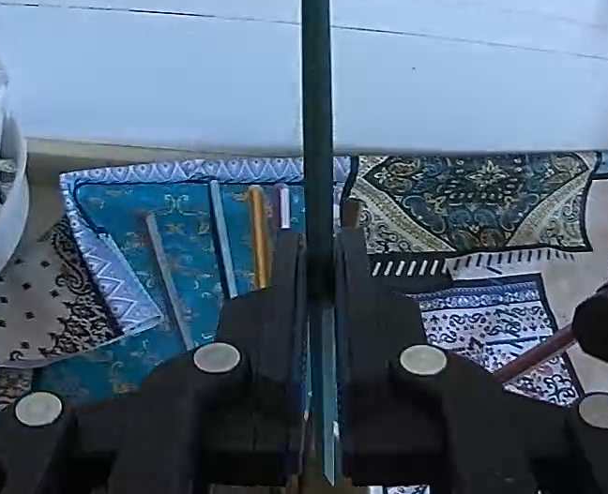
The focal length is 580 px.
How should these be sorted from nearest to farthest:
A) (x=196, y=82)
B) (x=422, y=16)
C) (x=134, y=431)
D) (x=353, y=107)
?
1. (x=134, y=431)
2. (x=422, y=16)
3. (x=196, y=82)
4. (x=353, y=107)

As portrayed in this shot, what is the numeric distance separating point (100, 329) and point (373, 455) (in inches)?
14.11

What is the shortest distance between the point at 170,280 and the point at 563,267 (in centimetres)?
33.6

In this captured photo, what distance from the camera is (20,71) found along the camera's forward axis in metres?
0.375

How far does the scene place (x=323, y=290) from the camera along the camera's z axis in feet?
0.375

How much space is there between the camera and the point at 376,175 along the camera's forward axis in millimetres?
464

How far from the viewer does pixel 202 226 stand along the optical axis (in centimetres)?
46.5

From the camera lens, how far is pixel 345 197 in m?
0.486

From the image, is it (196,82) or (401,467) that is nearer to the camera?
(401,467)

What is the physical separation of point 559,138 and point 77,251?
41.6 centimetres

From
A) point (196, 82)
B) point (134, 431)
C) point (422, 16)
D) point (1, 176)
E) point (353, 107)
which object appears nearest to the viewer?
point (134, 431)

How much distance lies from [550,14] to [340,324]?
0.366 meters

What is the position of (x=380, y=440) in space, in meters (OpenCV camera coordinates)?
(0.010, 0.027, 0.076)

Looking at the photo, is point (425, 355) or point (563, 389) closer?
point (425, 355)

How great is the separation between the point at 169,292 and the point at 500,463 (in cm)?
38.0

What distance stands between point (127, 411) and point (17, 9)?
13.93 inches

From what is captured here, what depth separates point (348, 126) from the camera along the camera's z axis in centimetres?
44.3

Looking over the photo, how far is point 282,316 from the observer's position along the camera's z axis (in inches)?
3.77

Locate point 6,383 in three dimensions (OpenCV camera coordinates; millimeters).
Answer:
(-203, 106, 358)

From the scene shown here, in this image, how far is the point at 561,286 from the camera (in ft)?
1.562

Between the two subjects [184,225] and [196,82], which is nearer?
[196,82]

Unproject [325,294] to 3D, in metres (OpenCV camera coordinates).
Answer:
(0.004, 0.010, 0.115)

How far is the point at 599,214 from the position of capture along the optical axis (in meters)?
0.523
